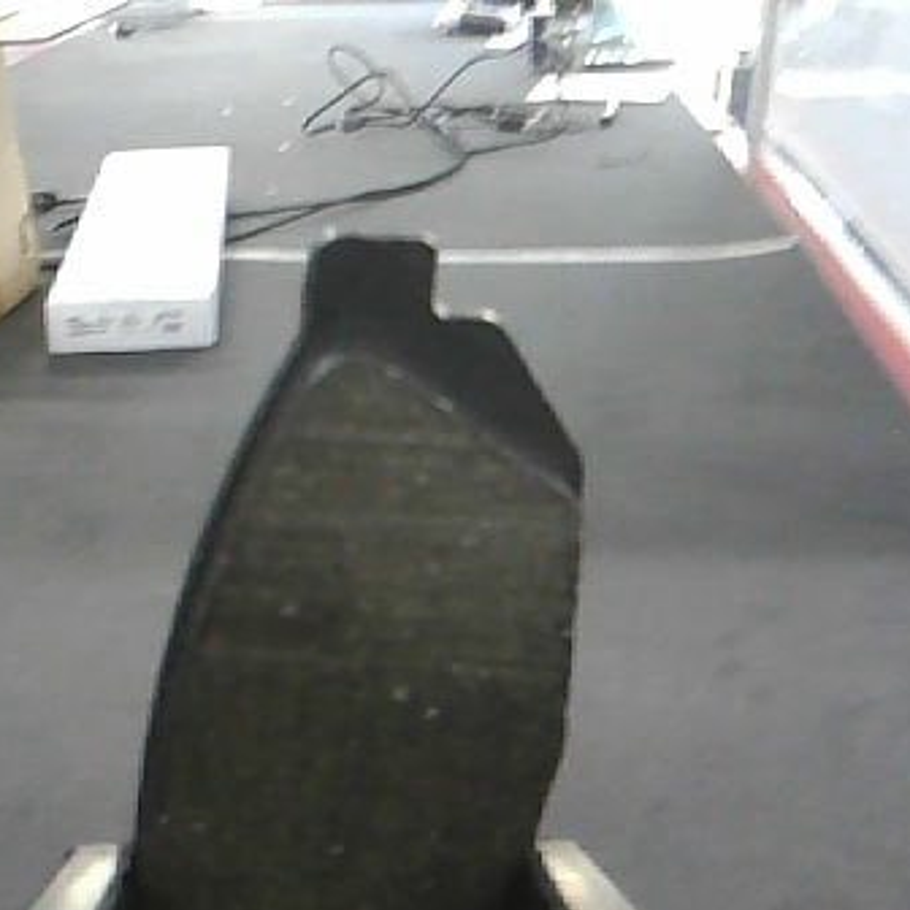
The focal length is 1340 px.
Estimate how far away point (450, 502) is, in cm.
11.2
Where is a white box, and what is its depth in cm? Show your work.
Pixel: (139, 277)
Opposite edges: (69, 250), (220, 250)
Size in the image = 220 - 69 = 151 px
Actual size ≈ 13.8 cm
Depth = focal length × actual size / size in the image = 1340 × 13.8 / 151 = 122.5 cm
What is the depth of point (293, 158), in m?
1.745
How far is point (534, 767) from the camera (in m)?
0.116
